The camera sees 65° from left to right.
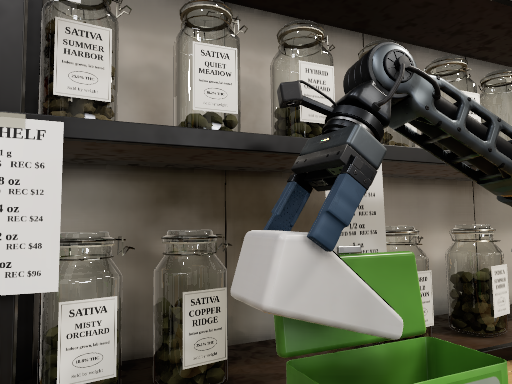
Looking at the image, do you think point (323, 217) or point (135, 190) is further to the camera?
point (135, 190)

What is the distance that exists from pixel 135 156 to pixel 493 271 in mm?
820

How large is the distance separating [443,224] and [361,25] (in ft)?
2.000

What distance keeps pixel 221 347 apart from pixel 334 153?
1.289 feet

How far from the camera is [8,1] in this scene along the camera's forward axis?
0.504 m

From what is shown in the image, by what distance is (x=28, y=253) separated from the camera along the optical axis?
48.7 cm

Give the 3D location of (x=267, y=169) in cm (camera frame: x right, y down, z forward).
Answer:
(2.6, -5.1, 89.8)

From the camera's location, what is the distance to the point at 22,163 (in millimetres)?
492

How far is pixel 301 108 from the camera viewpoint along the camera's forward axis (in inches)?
28.87

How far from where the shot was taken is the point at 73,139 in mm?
525

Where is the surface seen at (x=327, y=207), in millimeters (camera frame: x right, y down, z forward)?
(69, 15, 383)

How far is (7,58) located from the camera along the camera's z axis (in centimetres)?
49.9

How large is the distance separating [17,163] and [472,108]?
56.4cm

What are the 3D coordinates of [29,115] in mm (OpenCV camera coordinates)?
(-285, -96, 501)

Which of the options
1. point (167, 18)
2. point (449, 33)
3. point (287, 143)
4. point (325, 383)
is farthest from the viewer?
point (449, 33)

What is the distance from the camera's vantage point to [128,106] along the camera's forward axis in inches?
32.42

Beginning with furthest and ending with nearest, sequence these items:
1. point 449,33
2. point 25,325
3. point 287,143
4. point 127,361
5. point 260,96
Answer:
1. point 449,33
2. point 260,96
3. point 127,361
4. point 25,325
5. point 287,143

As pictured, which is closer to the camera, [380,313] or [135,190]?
[380,313]

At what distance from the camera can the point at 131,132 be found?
21.68 inches

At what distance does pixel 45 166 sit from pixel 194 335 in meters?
0.327

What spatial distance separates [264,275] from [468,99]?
33.8 cm

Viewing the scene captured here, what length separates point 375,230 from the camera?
2.322ft

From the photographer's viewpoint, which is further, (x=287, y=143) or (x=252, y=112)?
(x=252, y=112)
